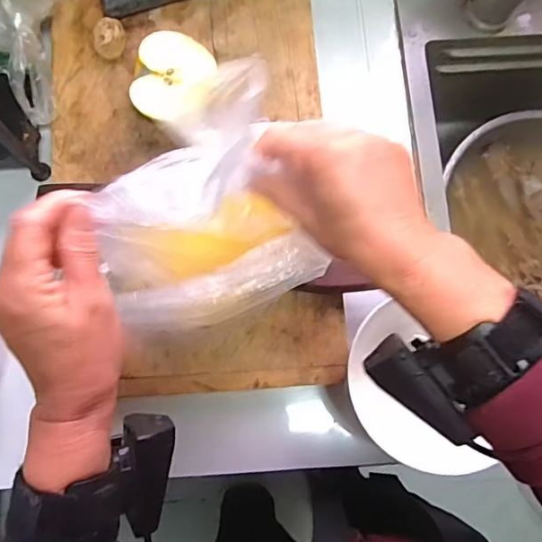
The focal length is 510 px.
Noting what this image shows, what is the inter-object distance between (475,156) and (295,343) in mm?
421

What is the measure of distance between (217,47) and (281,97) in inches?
3.53

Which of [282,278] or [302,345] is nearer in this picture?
[282,278]

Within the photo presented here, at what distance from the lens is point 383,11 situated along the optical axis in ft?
1.957

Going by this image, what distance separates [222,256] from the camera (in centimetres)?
38.4

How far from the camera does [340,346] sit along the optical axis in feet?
1.637

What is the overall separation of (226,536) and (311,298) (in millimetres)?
811

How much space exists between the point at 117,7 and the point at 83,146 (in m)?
0.148

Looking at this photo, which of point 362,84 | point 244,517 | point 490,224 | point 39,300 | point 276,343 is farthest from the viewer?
point 244,517

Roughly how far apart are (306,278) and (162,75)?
10.05 inches

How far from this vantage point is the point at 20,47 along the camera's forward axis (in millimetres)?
451

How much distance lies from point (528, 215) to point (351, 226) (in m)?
0.550

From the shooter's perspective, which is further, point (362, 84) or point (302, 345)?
point (362, 84)

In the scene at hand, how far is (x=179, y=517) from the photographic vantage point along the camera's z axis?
121.1 cm

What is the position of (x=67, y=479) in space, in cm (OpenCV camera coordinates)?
(-11.1, 11.3, 26.7)

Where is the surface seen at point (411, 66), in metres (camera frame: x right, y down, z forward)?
(0.154, -0.228, 0.582)

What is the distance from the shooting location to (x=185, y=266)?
14.55 inches

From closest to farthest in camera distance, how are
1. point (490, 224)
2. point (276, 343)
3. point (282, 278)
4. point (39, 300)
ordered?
1. point (39, 300)
2. point (282, 278)
3. point (276, 343)
4. point (490, 224)

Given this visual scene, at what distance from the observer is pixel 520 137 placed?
2.493 ft

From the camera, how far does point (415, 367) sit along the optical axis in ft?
1.035

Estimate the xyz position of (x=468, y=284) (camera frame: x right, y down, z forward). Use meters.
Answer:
(0.105, 0.007, 0.287)

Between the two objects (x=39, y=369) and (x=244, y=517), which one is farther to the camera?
(x=244, y=517)

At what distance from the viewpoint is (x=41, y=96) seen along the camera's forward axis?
485 millimetres
